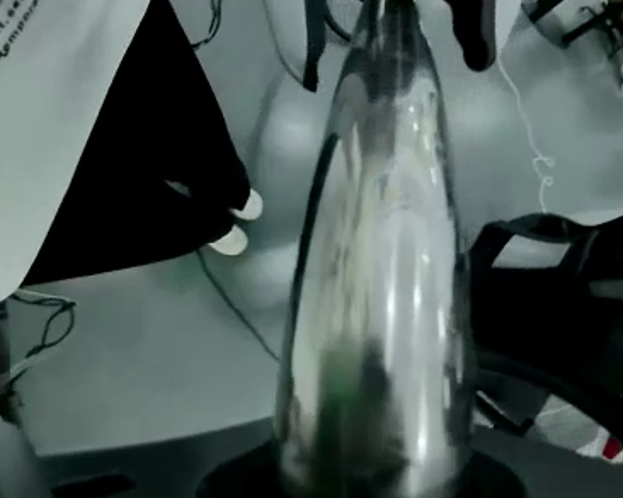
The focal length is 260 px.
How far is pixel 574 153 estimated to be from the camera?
1.114m

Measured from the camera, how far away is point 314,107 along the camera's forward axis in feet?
3.572

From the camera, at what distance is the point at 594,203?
1098 mm

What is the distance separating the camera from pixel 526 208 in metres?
1.050

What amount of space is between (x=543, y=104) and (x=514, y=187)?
29.45 inches

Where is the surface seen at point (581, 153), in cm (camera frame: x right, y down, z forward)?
(176.3, -73.0, 112.3)

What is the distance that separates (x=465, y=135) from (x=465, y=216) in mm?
419

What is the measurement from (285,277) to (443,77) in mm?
1248

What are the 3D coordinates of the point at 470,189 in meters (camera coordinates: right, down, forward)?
(0.720, -0.296, 1.039)

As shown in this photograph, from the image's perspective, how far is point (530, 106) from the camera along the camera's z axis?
3.649 ft

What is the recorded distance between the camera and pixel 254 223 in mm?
1034

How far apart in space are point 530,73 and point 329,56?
1308mm

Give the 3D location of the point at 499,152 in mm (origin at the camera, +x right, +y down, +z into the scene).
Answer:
(929, -530, 1068)

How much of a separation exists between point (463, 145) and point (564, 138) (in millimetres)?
905

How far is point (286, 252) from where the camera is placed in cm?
102.4

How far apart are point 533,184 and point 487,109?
1.576ft

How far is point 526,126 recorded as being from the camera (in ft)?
3.595

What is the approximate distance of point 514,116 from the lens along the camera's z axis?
109.5 centimetres
